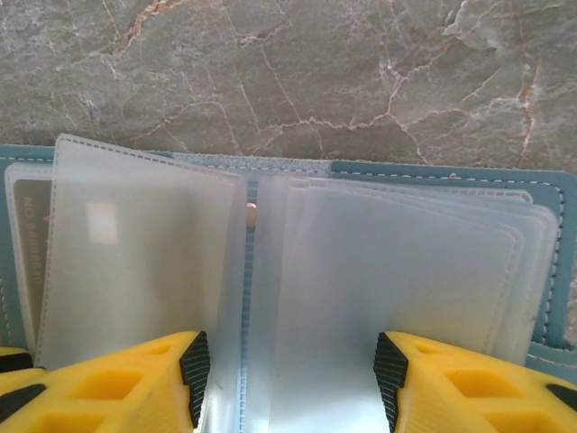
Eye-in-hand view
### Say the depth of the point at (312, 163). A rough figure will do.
About 4 in.

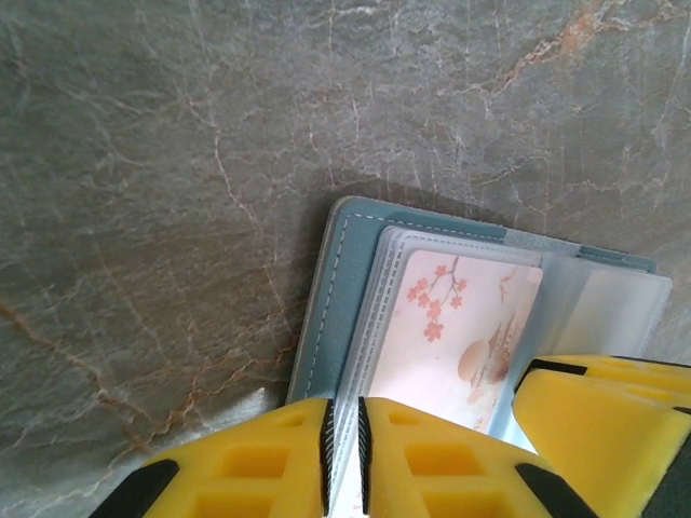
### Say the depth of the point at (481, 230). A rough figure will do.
About 4 in.

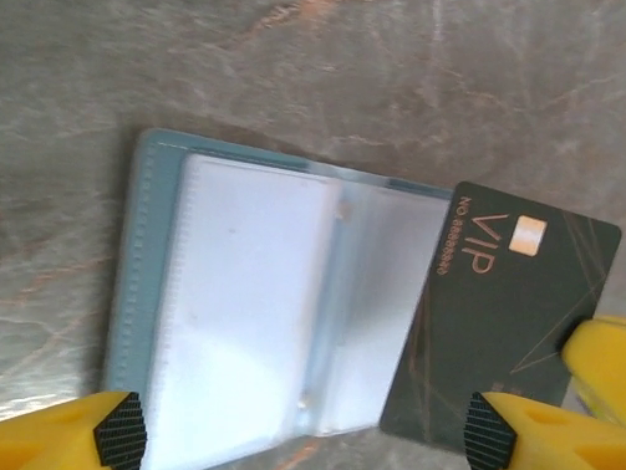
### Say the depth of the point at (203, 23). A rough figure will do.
About 5 in.

